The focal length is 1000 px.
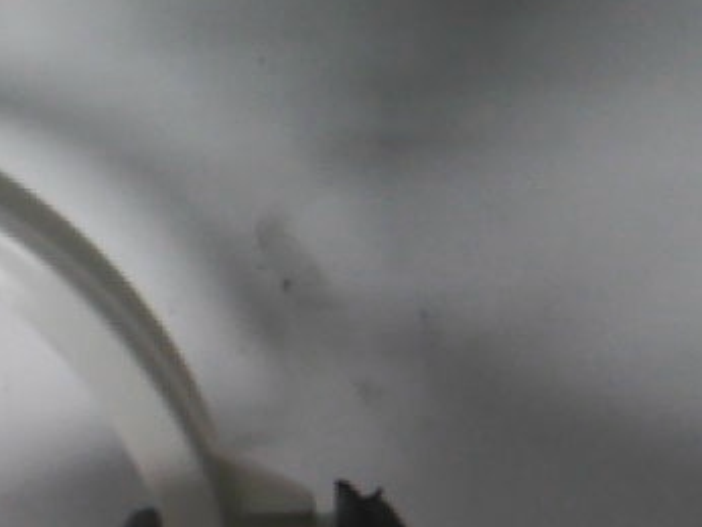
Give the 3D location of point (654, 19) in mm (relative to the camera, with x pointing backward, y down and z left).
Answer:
(-149, -34, -42)

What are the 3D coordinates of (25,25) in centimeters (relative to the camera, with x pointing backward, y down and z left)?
(-14.3, -3.5, 4.7)

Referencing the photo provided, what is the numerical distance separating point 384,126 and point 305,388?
0.042m

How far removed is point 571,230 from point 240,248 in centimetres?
4.9

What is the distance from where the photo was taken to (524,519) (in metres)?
0.161

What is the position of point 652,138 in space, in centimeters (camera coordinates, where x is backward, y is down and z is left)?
(-15.2, -1.8, -4.3)

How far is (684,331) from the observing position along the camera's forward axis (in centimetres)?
15.7

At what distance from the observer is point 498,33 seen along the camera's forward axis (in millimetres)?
148

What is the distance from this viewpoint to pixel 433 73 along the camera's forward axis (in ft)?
0.486

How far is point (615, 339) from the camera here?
0.514ft

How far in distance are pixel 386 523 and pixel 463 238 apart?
57 mm

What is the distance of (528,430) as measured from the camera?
0.520ft

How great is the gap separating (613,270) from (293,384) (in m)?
0.051

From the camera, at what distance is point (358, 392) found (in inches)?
6.13

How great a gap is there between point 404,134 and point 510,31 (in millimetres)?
20

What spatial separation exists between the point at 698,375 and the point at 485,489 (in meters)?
0.036

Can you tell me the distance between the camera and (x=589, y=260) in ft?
0.506

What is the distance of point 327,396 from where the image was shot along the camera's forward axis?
0.510 ft
